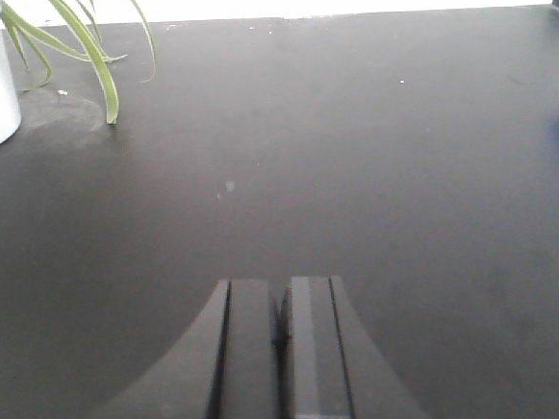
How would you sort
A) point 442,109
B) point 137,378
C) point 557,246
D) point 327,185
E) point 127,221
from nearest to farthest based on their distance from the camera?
point 137,378, point 557,246, point 127,221, point 327,185, point 442,109

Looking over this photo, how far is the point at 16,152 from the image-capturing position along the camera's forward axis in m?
0.46

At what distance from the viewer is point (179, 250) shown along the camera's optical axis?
336mm

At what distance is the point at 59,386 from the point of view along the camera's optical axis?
0.26 meters

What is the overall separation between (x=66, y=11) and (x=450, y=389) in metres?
0.49

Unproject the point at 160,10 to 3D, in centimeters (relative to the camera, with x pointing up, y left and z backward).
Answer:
(33.4, 19.9, -78.6)

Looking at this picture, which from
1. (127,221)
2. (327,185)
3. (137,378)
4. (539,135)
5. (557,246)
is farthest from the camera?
(539,135)

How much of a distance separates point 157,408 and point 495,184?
370 millimetres

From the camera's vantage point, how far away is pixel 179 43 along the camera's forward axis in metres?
0.70

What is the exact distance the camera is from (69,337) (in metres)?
0.28

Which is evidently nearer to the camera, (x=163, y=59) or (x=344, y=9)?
(x=163, y=59)

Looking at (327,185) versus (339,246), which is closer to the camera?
(339,246)

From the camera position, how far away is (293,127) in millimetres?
476

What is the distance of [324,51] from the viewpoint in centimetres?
64.6

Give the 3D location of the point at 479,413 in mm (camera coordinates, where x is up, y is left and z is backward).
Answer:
(-99, -97, -235)

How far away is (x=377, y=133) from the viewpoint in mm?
460

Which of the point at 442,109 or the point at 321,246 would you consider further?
the point at 442,109

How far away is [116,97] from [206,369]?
0.49 meters

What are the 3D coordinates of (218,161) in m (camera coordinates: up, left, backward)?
(0.043, 0.055, -0.429)

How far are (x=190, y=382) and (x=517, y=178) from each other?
377mm

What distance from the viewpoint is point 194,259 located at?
1.077 ft

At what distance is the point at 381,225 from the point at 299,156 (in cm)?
11.6

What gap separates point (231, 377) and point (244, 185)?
31.4 cm
